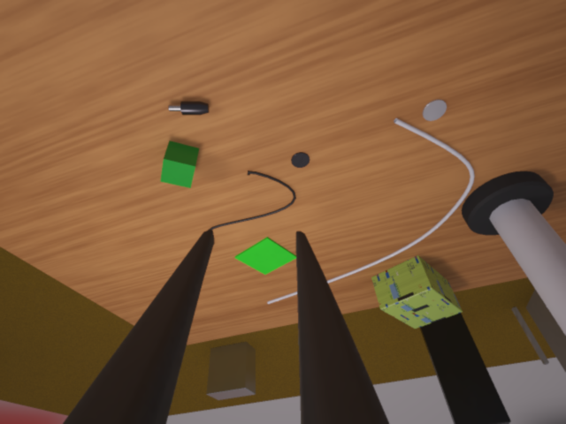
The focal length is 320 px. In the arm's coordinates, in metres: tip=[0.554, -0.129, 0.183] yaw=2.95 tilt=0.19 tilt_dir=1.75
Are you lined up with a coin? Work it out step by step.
Coin: at (300, 160)
Going straight down, the gripper lands at: (255, 37)
Offset right in the image ~ 0.038 m
Offset up in the image ~ -0.113 m
Image right, in the arm's axes = (cos(yaw), sin(yaw)) = (cos(2.95), sin(2.95)) = (-0.982, 0.190)
Image up, in the arm's axes = (-sin(yaw), cos(yaw)) = (-0.190, -0.982)
Move = offset right * image right + offset up * image up = 0.038 * (-0.982, 0.190) + (-0.113) * (-0.190, -0.982) = (-0.016, 0.118) m
Target = tip + move = (0.554, -0.129) + (-0.016, 0.118) = (0.538, -0.011) m
Length of the move = sqrt((-0.016)**2 + 0.118**2) = 0.119 m
Lined up (within 0.02 m)? 0.119 >= 0.02, so no
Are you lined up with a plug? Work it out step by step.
Plug: at (190, 108)
Going straight down, the gripper lands at: (255, 37)
Offset right in the image ~ -0.056 m
Offset up in the image ~ -0.049 m
Image right, in the arm's axes = (cos(yaw), sin(yaw)) = (cos(2.95), sin(2.95)) = (-0.982, 0.190)
Image up, in the arm's axes = (-sin(yaw), cos(yaw)) = (-0.190, -0.982)
Move = offset right * image right + offset up * image up = -0.056 * (-0.982, 0.190) + (-0.049) * (-0.190, -0.982) = (0.064, 0.037) m
Target = tip + move = (0.554, -0.129) + (0.064, 0.037) = (0.618, -0.092) m
Length of the move = sqrt(0.064**2 + 0.037**2) = 0.074 m
Lined up (within 0.02 m)? 0.074 >= 0.02, so no
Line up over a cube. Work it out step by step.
Cube: at (179, 164)
Going straight down, the gripper lands at: (255, 37)
Offset right in the image ~ -0.073 m
Offset up in the image ~ -0.094 m
Image right, in the arm's axes = (cos(yaw), sin(yaw)) = (cos(2.95), sin(2.95)) = (-0.982, 0.190)
Image up, in the arm's axes = (-sin(yaw), cos(yaw)) = (-0.190, -0.982)
Move = offset right * image right + offset up * image up = -0.073 * (-0.982, 0.190) + (-0.094) * (-0.190, -0.982) = (0.090, 0.078) m
Target = tip + move = (0.554, -0.129) + (0.090, 0.078) = (0.644, -0.051) m
Length of the move = sqrt(0.090**2 + 0.078**2) = 0.119 m
Lined up before moving (within 0.02 m)? 0.119 >= 0.02, so no
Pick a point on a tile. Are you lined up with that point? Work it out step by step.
Tile: at (265, 256)
Going straight down, the gripper lands at: (255, 37)
Offset right in the image ~ -0.002 m
Offset up in the image ~ -0.273 m
Image right, in the arm's axes = (cos(yaw), sin(yaw)) = (cos(2.95), sin(2.95)) = (-0.982, 0.190)
Image up, in the arm's axes = (-sin(yaw), cos(yaw)) = (-0.190, -0.982)
Move = offset right * image right + offset up * image up = -0.002 * (-0.982, 0.190) + (-0.273) * (-0.190, -0.982) = (0.054, 0.268) m
Target = tip + move = (0.554, -0.129) + (0.054, 0.268) = (0.608, 0.139) m
Length of the move = sqrt(0.054**2 + 0.268**2) = 0.273 m
Lined up (within 0.02 m)? 0.273 >= 0.02, so no
